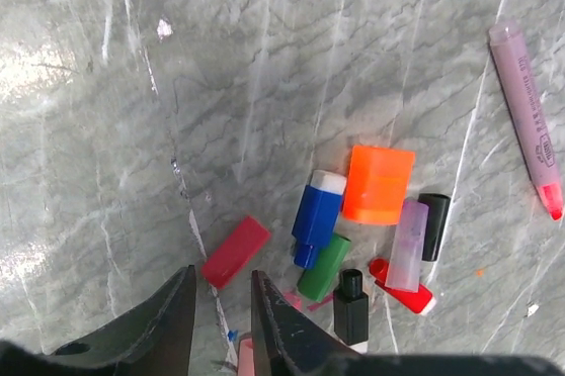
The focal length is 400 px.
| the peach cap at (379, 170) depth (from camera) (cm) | 15.7 |
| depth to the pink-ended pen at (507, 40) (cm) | 16.7 |
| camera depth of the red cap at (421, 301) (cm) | 18.5 |
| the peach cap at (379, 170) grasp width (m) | 0.025 |
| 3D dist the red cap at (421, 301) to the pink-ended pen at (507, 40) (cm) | 11.9 |
